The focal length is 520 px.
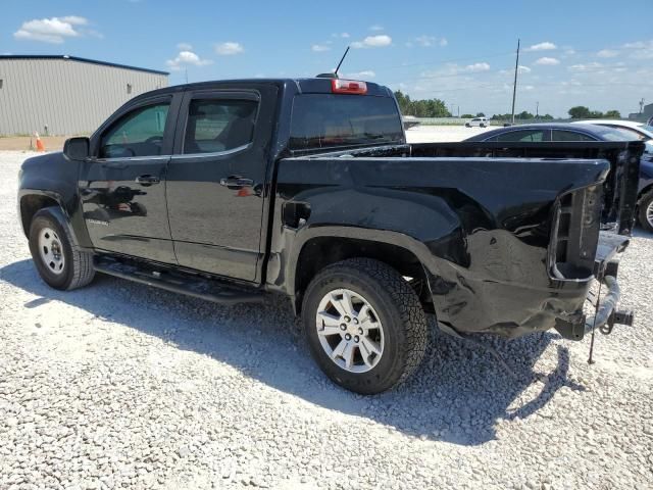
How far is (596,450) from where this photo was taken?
105 inches

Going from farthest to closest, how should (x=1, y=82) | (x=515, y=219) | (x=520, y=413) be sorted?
(x=1, y=82) > (x=520, y=413) > (x=515, y=219)

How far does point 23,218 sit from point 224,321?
108 inches

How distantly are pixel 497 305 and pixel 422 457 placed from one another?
870 millimetres

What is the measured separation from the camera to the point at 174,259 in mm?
4148

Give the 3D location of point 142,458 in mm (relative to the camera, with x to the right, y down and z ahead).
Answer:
(-950, 1103, 2662)

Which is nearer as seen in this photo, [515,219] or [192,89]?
[515,219]

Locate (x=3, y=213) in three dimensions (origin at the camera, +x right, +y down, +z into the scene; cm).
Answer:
(-568, -55, 908)

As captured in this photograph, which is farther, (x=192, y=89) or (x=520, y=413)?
(x=192, y=89)

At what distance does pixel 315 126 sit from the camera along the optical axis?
3736mm

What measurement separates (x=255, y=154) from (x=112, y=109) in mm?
41961

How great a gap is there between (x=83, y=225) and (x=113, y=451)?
2.64m

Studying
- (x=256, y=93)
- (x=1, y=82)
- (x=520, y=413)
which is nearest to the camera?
(x=520, y=413)

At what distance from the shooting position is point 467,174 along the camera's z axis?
2.62 meters

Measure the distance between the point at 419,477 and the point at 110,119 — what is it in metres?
3.77

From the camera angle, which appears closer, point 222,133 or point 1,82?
point 222,133

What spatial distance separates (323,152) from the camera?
3.79 meters

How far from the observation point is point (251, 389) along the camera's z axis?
3.31 meters

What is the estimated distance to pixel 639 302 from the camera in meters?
4.70

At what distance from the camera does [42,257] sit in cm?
522

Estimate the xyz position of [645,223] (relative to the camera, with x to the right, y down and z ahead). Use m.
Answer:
(4.67, -0.32, 7.56)

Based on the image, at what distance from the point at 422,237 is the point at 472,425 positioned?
43.9 inches

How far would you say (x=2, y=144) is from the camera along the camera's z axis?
28078 millimetres
